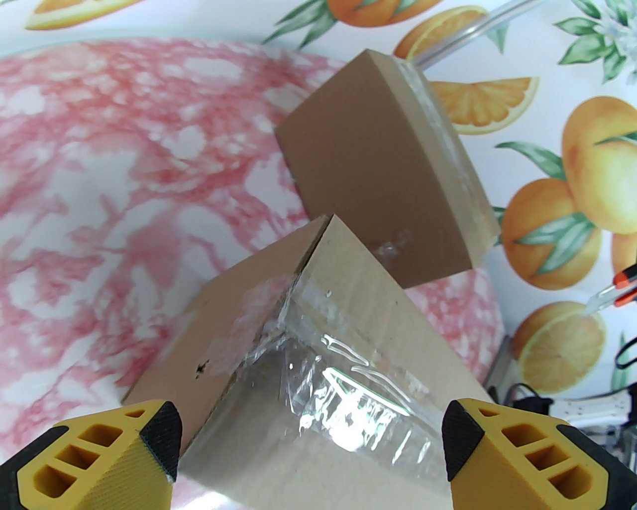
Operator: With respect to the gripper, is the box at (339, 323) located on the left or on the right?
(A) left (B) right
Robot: B
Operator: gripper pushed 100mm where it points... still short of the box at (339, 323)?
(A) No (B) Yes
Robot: A
